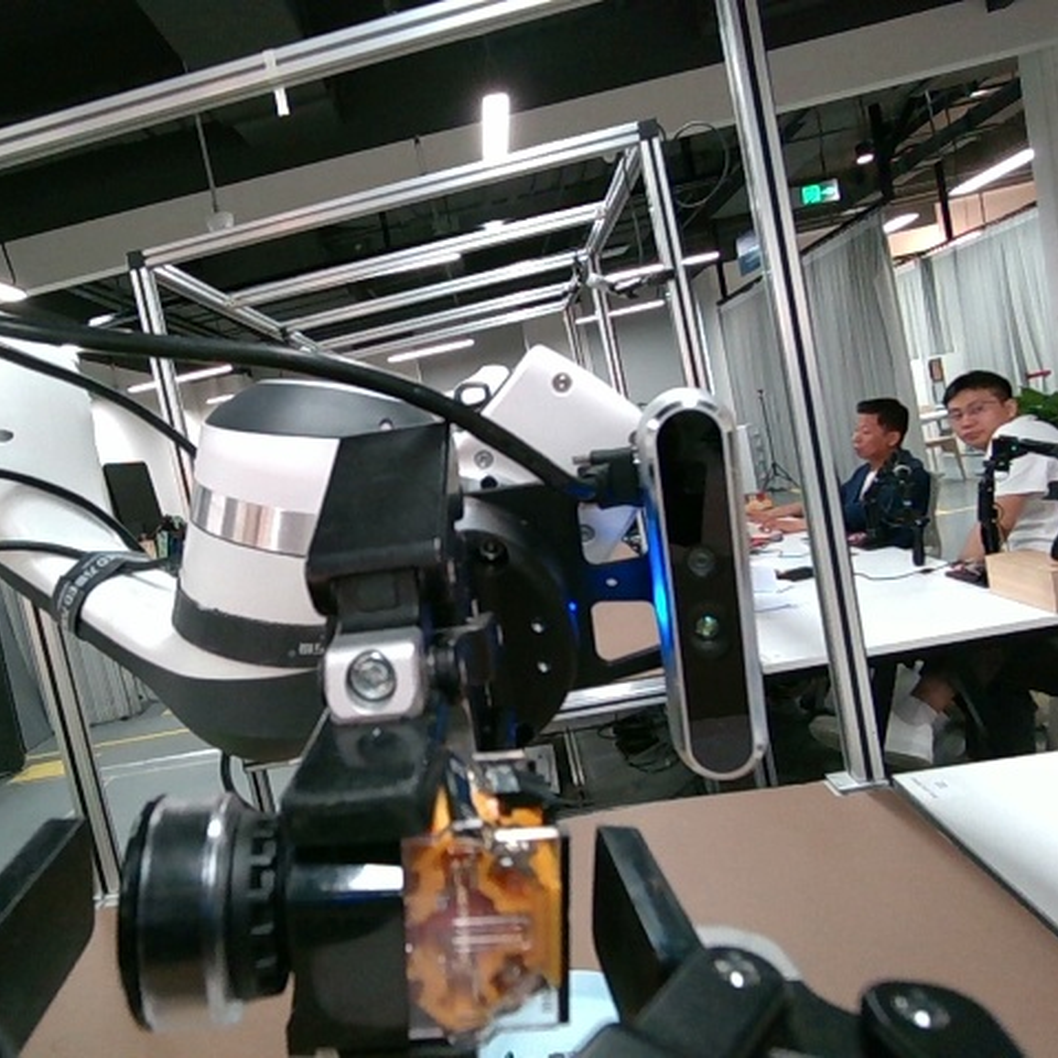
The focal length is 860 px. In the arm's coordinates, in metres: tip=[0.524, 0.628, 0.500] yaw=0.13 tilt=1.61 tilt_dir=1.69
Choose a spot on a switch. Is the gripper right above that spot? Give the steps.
Switch: at (483, 929)
Spot straight below the gripper: (350, 843)
Offset right in the image ~ 0.021 m
Offset up in the image ~ -0.014 m
Image right, in the arm's axes = (cos(yaw), sin(yaw)) = (cos(0.13), sin(0.13)) = (0.992, 0.130)
Image up, in the arm's axes = (-sin(yaw), cos(yaw)) = (-0.130, 0.992)
Move = offset right * image right + offset up * image up = 0.021 * (0.992, 0.130) + (-0.014) * (-0.130, 0.992) = (0.023, -0.011) m
Goal = tip + move = (0.524, 0.628) + (0.023, -0.011) = (0.547, 0.617) m
Distance to move = sqrt(0.023**2 + (-0.011)**2) = 0.025 m
Lined up (within 0.02 m)? 0.025 >= 0.02, so no
